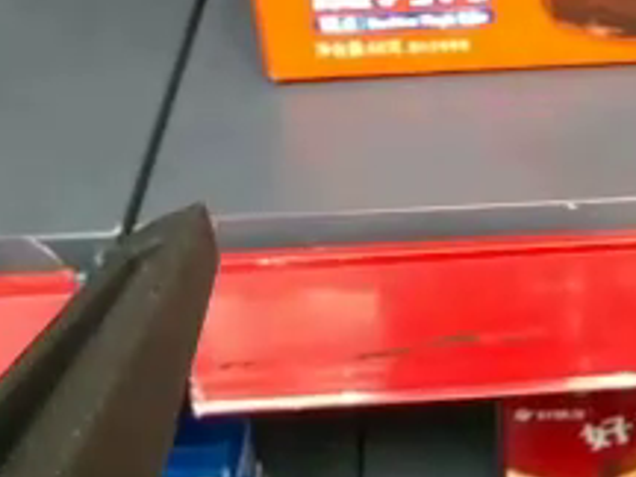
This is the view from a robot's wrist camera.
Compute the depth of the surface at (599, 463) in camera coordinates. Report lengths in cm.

The depth is 54.3 cm.

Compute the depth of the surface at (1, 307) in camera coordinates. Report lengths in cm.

The depth is 24.3 cm.

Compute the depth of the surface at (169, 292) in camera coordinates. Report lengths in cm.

The depth is 11.1 cm.

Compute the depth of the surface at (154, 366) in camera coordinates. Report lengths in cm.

The depth is 10.7 cm.

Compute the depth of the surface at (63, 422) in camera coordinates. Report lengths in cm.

The depth is 9.1 cm.

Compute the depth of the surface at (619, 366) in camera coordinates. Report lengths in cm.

The depth is 23.0 cm.

